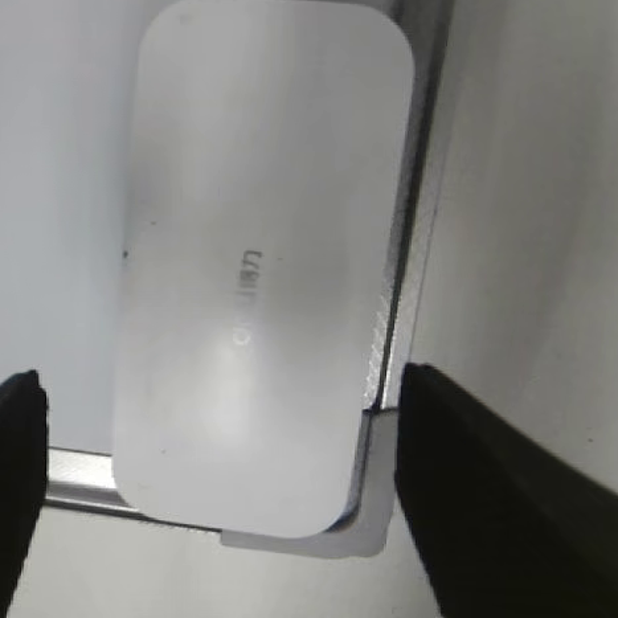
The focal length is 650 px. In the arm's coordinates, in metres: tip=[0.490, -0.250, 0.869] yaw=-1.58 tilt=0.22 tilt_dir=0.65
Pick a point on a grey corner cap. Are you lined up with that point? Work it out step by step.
Grey corner cap: pixel (369, 526)
Spot straight below the gripper: (240, 328)
Offset right in the picture: about 0.038 m
Offset up in the picture: about -0.063 m
Picture right, in the arm's axes = (cos(yaw), sin(yaw)) = (cos(-1.58), sin(-1.58)) = (-0.009, -1.000)
Picture up, in the arm's axes = (-sin(yaw), cos(yaw)) = (1.000, -0.009)
Move = offset right * picture right + offset up * picture up = 0.038 * (-0.009, -1.000) + (-0.063) * (1.000, -0.009) = (-0.063, -0.037) m
Target = tip + move = (0.490, -0.250) + (-0.063, -0.037) = (0.427, -0.287) m
Distance to move = sqrt((-0.063)^2 + (-0.037)^2) = 0.073 m
Lined up (within 0.02 m)? 0.073 >= 0.02, so no
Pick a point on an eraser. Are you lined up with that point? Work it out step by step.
Eraser: pixel (264, 261)
Spot straight below the gripper: (240, 328)
Offset right in the picture: about 0.006 m
Offset up in the picture: about 0.017 m
Picture right, in the arm's axes = (cos(yaw), sin(yaw)) = (cos(-1.58), sin(-1.58)) = (-0.009, -1.000)
Picture up, in the arm's axes = (-sin(yaw), cos(yaw)) = (1.000, -0.009)
Move = offset right * picture right + offset up * picture up = 0.006 * (-0.009, -1.000) + 0.017 * (1.000, -0.009) = (0.017, -0.006) m
Target = tip + move = (0.490, -0.250) + (0.017, -0.006) = (0.507, -0.256) m
Distance to move = sqrt(0.017^2 + (-0.006)^2) = 0.018 m
Lined up (within 0.02 m)? 0.018 < 0.02, so yes
